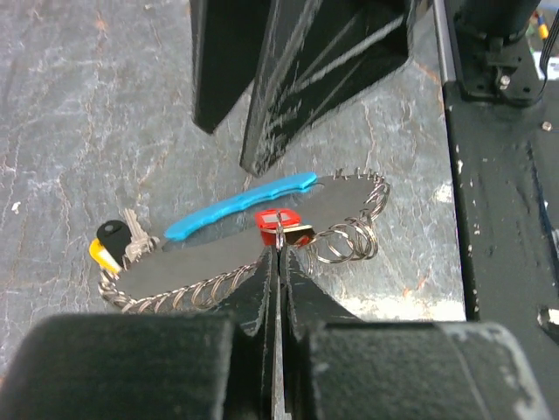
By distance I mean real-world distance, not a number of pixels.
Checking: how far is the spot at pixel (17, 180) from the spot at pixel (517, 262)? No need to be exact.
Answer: 16 inches
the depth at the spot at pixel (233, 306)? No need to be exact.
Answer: 3 inches
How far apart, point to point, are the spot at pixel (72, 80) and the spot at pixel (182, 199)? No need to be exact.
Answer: 7 inches
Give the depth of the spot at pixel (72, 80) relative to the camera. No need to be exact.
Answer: 13 inches
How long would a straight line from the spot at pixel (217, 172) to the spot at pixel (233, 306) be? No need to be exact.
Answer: 8 inches
